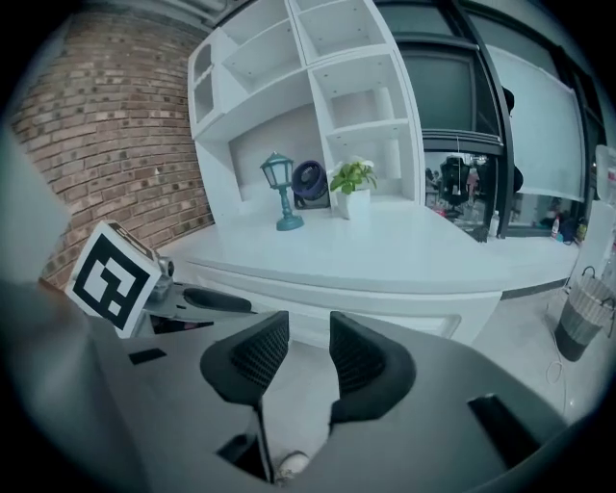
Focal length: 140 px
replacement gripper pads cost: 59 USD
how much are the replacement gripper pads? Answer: 59 USD
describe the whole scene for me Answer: A gripper with two black jaws points toward a white desk with open shelves above it. A teal lantern-shaped ornament, a round purple item and a potted plant sit on the desk. There's a brick wall on the left, and dark-framed windows and a waste bin on the right.
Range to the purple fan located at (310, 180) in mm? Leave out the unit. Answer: 556
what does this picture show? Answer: A wide-angle view from a gripper facing a white desk and shelf unit with a few small decorations on it.
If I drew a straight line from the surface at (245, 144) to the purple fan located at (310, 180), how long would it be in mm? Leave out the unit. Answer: 631
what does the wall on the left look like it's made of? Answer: brick
